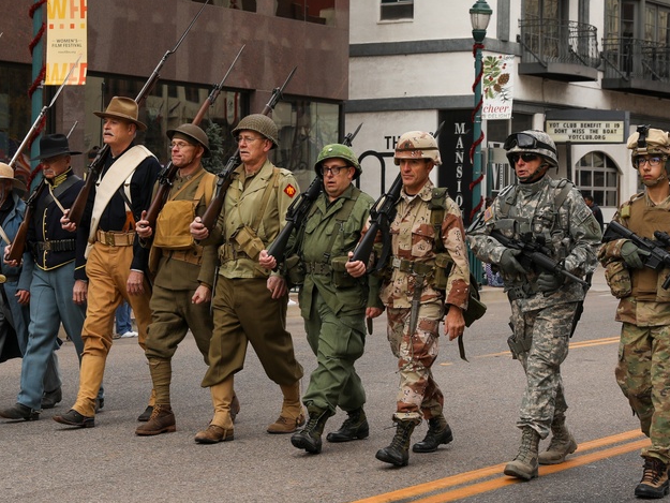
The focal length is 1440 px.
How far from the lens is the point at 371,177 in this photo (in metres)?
34.9

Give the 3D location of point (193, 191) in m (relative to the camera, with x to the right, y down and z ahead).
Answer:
(-0.94, -0.40, 9.57)

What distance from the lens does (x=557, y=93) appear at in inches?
1453

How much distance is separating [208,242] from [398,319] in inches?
59.9

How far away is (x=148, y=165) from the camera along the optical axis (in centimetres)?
999

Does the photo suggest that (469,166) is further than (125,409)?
Yes

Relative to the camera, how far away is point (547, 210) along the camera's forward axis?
8.02 m

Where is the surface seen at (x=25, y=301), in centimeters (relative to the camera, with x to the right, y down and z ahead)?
(-221, 36, 1021)

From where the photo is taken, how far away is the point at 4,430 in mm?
9632

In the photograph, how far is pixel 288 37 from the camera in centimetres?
2843

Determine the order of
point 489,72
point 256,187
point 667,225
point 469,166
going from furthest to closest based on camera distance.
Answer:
point 469,166
point 489,72
point 256,187
point 667,225

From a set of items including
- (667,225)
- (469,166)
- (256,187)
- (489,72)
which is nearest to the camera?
(667,225)

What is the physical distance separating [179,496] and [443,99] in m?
27.6

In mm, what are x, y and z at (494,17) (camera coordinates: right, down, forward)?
(3790, -5547, 34232)

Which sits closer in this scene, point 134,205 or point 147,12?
point 134,205

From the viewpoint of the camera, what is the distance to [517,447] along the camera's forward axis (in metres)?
9.04

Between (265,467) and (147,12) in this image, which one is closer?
(265,467)

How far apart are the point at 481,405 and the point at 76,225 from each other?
3280 millimetres

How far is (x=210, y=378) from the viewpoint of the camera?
917 cm

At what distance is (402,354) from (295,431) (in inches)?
55.7

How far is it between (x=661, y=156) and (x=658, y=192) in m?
0.25

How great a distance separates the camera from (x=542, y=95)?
3620cm

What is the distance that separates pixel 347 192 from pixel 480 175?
16.8 m
